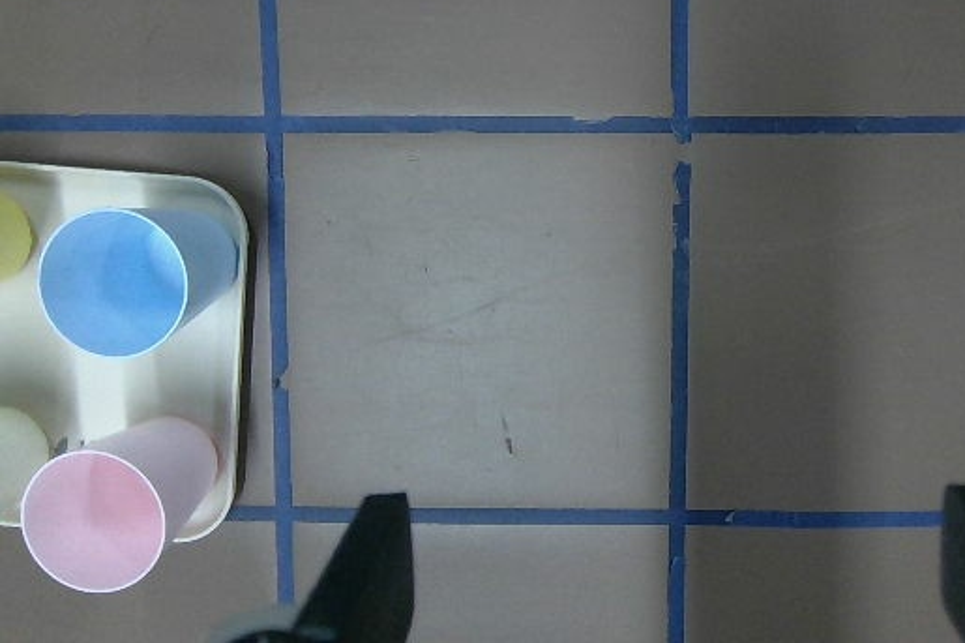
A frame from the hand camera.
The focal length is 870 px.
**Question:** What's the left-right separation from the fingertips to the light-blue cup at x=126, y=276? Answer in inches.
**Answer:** 11.3 inches to the left.

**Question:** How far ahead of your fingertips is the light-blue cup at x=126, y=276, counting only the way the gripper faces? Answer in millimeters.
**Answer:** Approximately 330 millimeters.

